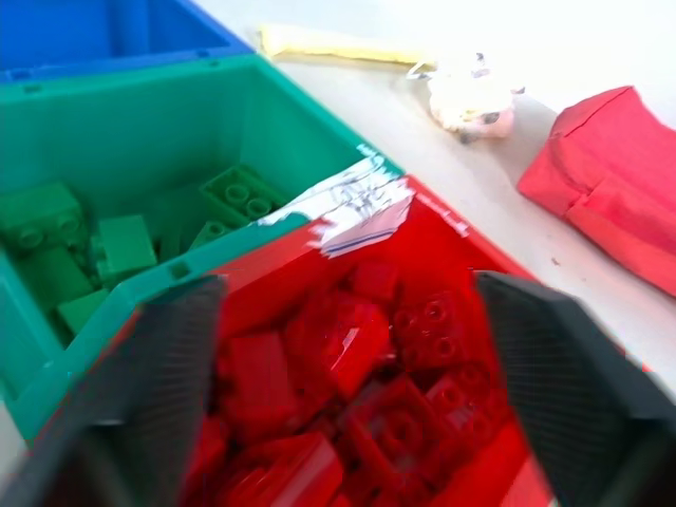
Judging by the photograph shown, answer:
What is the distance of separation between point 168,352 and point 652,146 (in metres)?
0.42

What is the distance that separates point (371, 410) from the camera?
0.17m

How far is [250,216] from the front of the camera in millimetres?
237

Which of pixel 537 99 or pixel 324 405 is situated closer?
pixel 324 405

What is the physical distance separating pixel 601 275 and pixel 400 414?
247mm

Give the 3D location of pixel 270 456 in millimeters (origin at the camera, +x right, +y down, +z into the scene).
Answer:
(-20, 65, 133)

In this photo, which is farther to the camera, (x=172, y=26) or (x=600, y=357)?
(x=172, y=26)

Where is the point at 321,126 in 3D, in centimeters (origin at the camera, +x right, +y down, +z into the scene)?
(-0.6, -6.7, 22.2)

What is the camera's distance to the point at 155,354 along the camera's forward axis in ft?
0.21

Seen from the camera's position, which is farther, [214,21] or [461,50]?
[461,50]

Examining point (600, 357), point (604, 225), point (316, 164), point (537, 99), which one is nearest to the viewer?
point (600, 357)

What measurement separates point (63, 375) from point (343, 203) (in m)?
0.12

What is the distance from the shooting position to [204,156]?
255 mm

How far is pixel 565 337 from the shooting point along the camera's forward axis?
0.221 ft

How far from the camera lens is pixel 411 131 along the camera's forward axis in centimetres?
40.3

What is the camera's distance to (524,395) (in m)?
0.08

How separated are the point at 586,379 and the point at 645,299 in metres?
0.33

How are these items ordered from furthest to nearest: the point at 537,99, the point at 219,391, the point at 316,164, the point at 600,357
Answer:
the point at 537,99 → the point at 316,164 → the point at 219,391 → the point at 600,357

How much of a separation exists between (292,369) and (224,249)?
56 mm

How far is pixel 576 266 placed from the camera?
328 millimetres

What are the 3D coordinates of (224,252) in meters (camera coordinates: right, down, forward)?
(-0.038, 0.000, 0.149)

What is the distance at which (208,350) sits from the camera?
86 mm

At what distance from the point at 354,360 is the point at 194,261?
0.252 feet
